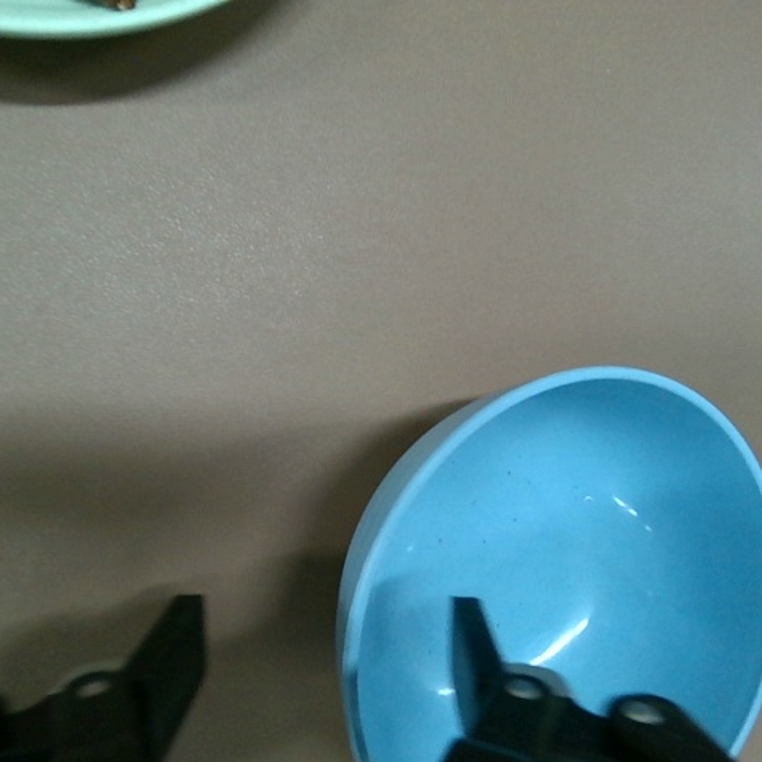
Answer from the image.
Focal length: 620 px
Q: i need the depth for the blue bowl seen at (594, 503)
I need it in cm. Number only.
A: 20.3
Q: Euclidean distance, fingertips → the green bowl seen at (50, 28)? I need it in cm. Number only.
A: 15.5
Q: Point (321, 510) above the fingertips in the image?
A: yes
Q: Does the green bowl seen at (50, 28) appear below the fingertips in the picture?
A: no
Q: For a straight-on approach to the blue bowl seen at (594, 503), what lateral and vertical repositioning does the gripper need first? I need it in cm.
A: right 8.5 / up 2.2
